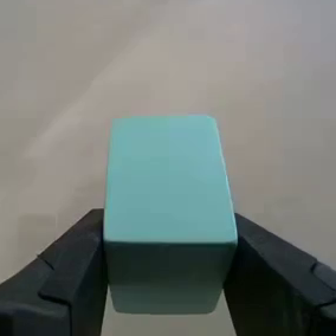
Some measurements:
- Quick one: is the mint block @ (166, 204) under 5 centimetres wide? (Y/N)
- Y
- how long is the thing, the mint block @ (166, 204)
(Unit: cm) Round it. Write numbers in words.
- Six centimetres
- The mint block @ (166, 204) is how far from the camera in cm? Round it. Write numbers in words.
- Nine centimetres
